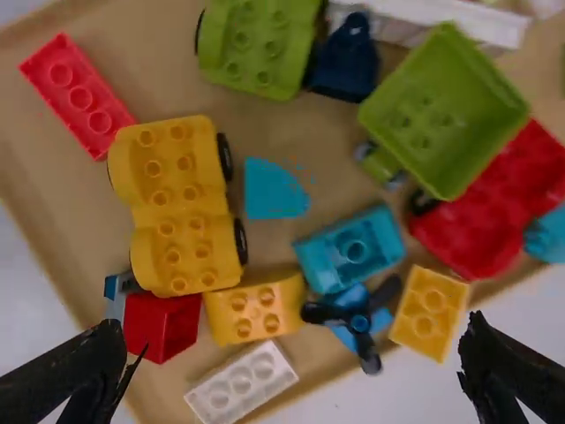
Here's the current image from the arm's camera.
Measured from the camera, the smaller yellow block seen at 430,314 is 19.8 centimeters away.
From the lens, the red block seen at 78,96 is about 19.5 centimeters away.
The segment joining the red block seen at 78,96 and pixel 236,293 has a length of 14.4 centimeters.
The white block seen at 243,384 appears at a camera distance of 21.4 centimeters.
